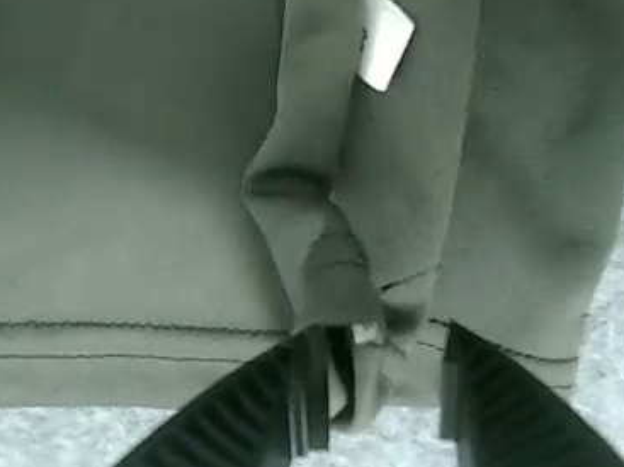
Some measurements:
[INFO] range to point 17,21: 14.3 cm
[INFO] depth reading for point 215,208: 15.5 cm
[INFO] closest to lens, the small white label located at 380,36 or point 267,303: The small white label located at 380,36
[INFO] the olive shirt located at 89,119 camera distance: 15.0 cm
[INFO] point 308,162 depth from viewpoint: 14.8 cm
[INFO] distance the small white label located at 380,36 to point 267,303: 5.9 cm
[INFO] est. distance the olive shirt located at 89,119 to point 215,208: 2.9 cm
[INFO] point 17,21 ↔ point 271,286 distance: 6.8 cm
